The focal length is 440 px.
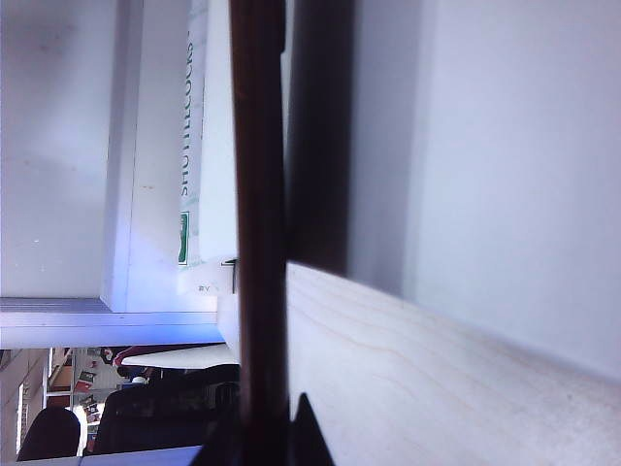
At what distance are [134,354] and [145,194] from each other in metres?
1.69

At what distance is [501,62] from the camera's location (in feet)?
0.22

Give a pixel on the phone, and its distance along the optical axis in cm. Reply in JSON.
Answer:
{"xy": [260, 223], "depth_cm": 8.4}

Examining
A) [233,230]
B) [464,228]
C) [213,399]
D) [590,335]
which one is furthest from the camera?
[213,399]

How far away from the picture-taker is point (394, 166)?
93mm

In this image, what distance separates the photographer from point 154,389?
145.6 cm

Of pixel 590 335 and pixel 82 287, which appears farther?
pixel 82 287

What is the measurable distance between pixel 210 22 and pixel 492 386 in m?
0.39

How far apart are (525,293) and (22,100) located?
0.66 m

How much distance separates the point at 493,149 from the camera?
2.65 inches

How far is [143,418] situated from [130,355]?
78.4cm

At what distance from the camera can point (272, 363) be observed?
0.09 m

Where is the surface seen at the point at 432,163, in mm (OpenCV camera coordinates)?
(21, -13, 82)

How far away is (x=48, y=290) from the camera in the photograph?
22.70 inches

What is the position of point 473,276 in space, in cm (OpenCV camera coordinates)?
(2.5, 0.7, 7.1)

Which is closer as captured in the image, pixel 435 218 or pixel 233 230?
pixel 435 218

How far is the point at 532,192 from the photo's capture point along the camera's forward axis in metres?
0.06

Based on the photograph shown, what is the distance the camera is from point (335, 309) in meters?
0.26
